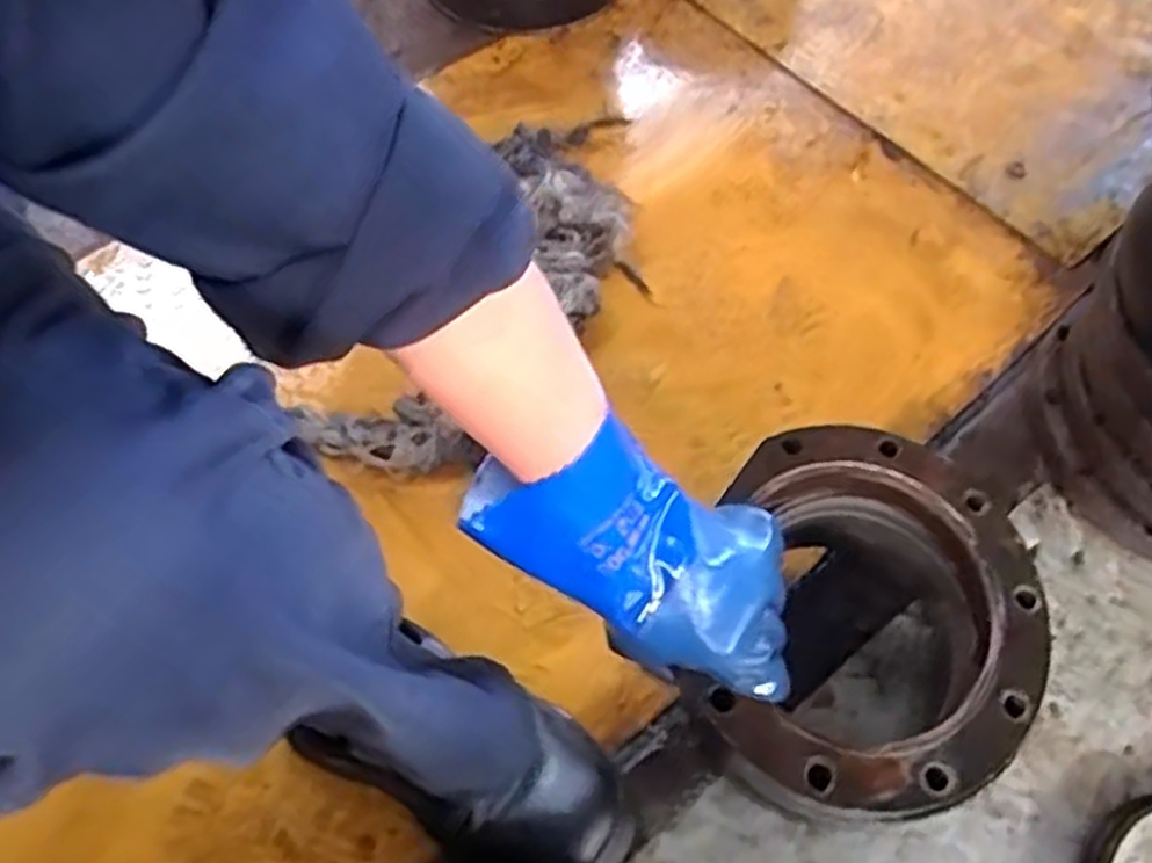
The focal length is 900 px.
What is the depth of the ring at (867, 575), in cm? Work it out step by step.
Endpoints: (862, 427), (862, 821)
Actual span ≈ 25.6 cm
Apparent span = 821 - 427 = 394 px
Depth = focal length · actual span / apparent span = 900 · 25.6 / 394 = 58.5 cm
